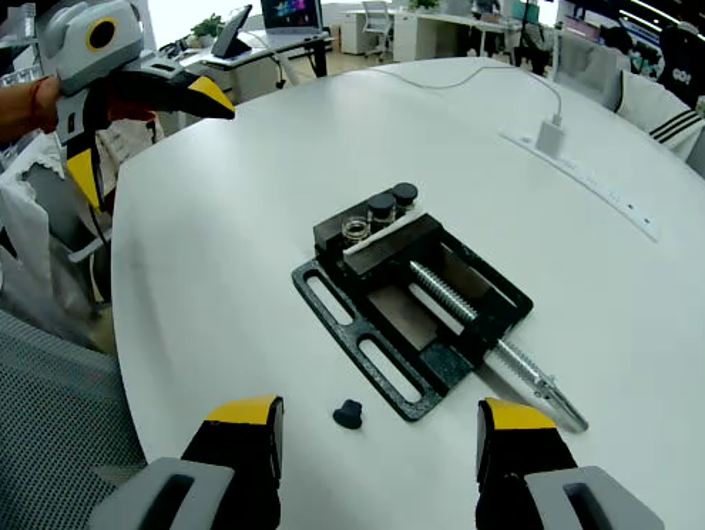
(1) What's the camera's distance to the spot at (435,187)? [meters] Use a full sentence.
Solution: In this image, the depth of the spot at (435,187) is roughly 0.324m.
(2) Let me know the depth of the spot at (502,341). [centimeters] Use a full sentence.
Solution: Looking through the camera, the spot at (502,341) is about 16.0cm away.
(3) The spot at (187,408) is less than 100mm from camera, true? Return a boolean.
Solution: False
